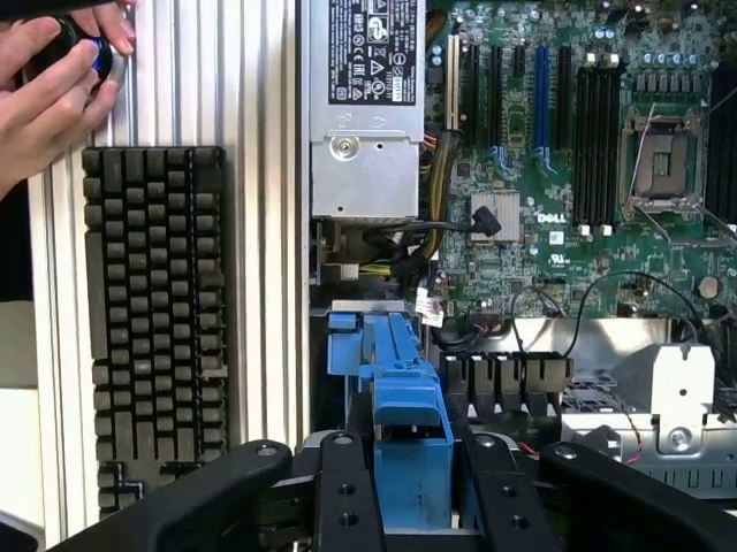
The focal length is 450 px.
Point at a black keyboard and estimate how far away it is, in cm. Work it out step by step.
Position in the image: (152, 212)
Edges: (91, 331), (225, 330)
Span in the image = sqrt((225 - 91)^2 + (331 - 330)^2) = 134 px
True span: about 11.9 cm
Depth = focal length * true span / span in the image = 450 * 11.9 / 134 = 40.0 cm
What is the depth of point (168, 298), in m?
0.40
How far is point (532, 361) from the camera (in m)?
0.35
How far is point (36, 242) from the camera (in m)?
0.43
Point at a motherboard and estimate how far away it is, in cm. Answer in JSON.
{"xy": [592, 109], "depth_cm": 40.8}
